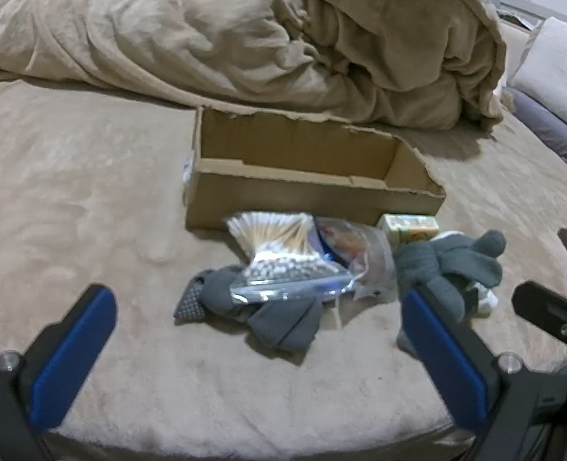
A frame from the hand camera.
Q: Depth to the surface at <502, 91>, please. Report lengths in m. A rough figure will do.
A: I'd say 1.09 m.
Q: Camera distance of the bags at <292, 270>? Report lengths in m. A rough figure will do.
A: It's 0.24 m away.
